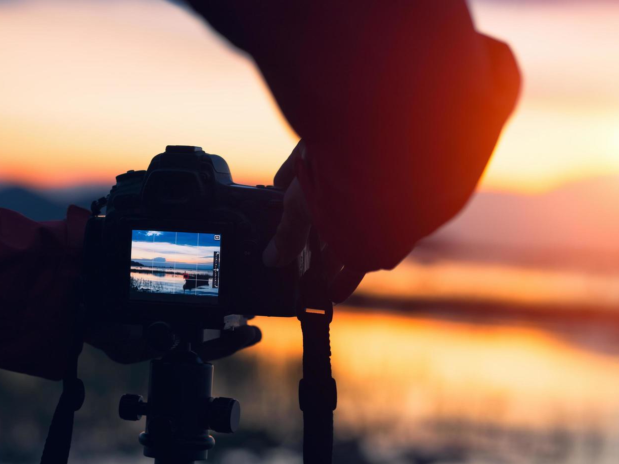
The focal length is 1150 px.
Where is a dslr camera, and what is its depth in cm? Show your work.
Location: (185, 247)
Endpoints: (86, 245), (307, 254)
Size in pixels = sqrt((307 - 86)^2 + (254 - 245)^2) = 221 px
Physical size ≈ 14.5 cm
Depth = focal length * physical size / size in pixels = 1150 * 14.5 / 221 = 75.5 cm
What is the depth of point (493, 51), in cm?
56.9
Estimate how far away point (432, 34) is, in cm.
53.6
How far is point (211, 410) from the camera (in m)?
0.766
